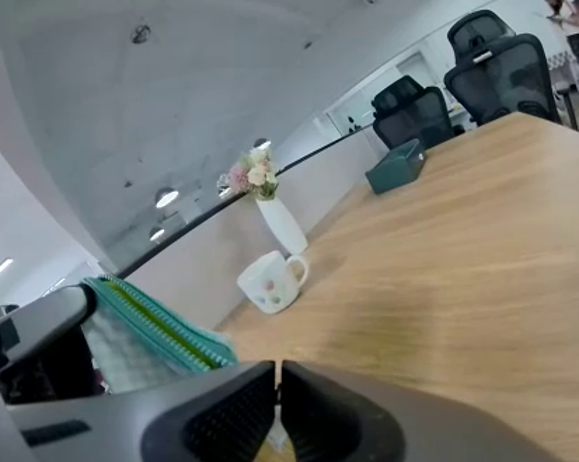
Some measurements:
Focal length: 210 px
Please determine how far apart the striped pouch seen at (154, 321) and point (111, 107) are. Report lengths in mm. About 3851 millimetres apart.
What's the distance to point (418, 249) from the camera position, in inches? I'd say 11.1 inches.
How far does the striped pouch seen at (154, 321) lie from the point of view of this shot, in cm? 11.2 centimetres or so.
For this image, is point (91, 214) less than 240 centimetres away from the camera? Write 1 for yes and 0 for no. 0
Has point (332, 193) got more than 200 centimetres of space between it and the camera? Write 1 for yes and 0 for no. 0
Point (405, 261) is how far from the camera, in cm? Looks like 27.8 centimetres.
